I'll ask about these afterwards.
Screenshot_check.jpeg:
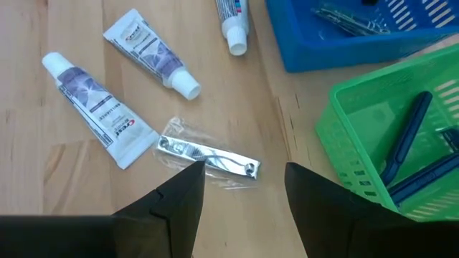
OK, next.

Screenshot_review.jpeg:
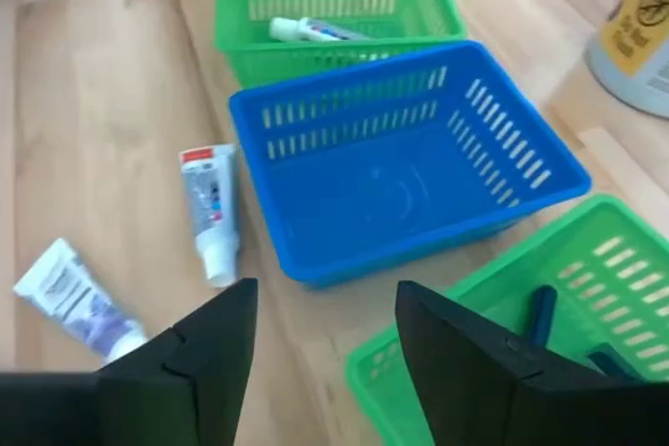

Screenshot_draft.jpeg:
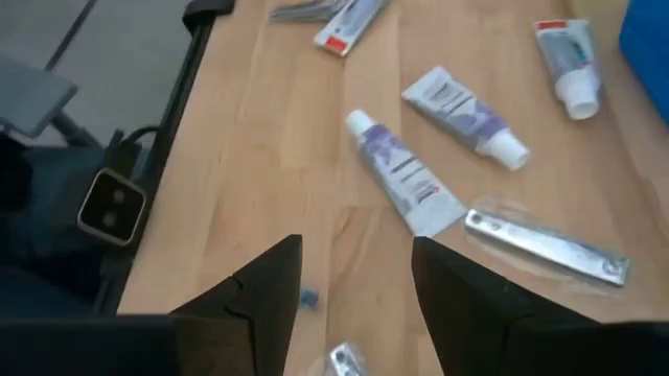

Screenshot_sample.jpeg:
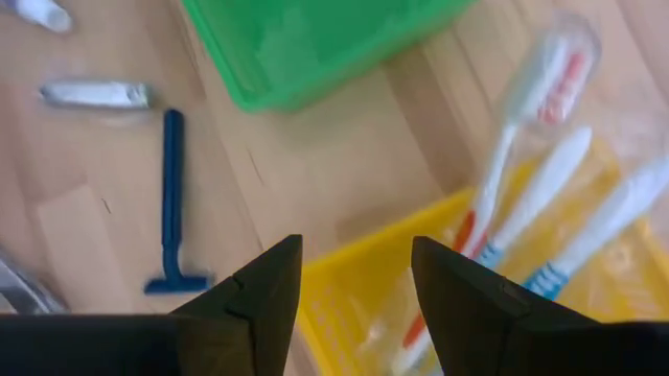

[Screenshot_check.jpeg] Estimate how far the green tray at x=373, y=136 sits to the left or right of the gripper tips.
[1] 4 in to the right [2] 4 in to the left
1

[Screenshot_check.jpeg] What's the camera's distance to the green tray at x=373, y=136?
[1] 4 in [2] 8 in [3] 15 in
2

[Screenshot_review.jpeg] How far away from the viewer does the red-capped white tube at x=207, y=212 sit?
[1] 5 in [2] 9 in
2

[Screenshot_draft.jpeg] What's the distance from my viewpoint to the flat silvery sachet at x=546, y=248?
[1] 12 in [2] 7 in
2

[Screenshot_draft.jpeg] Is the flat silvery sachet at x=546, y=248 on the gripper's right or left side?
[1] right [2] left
1

